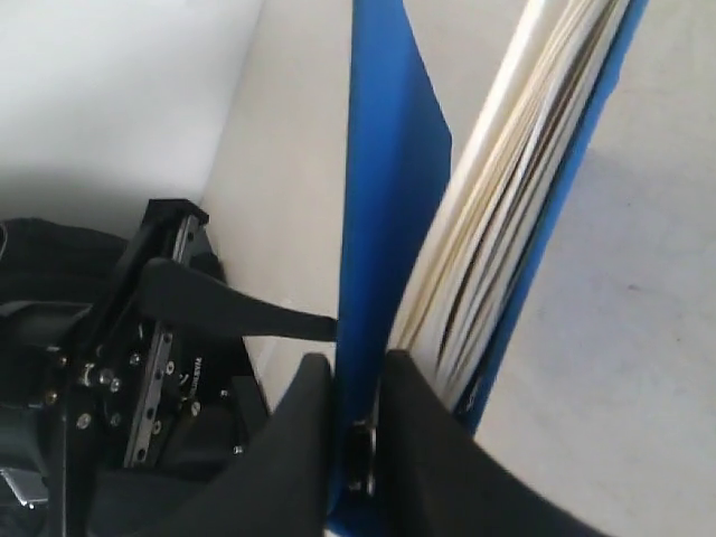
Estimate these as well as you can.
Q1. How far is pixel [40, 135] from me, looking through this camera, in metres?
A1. Approx. 0.782 m

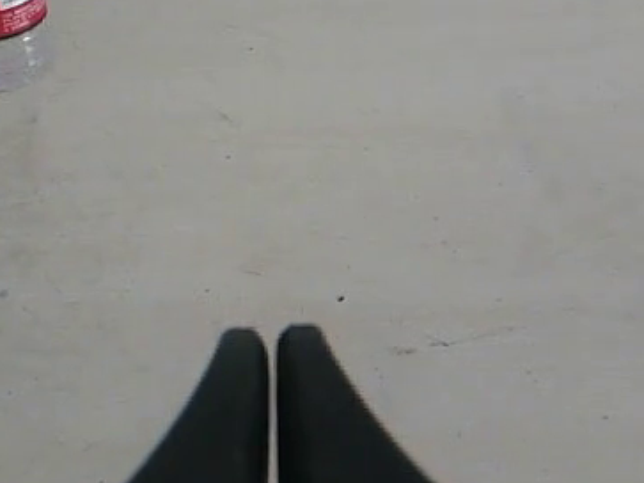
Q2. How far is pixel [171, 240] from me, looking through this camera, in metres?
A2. Approx. 0.415 m

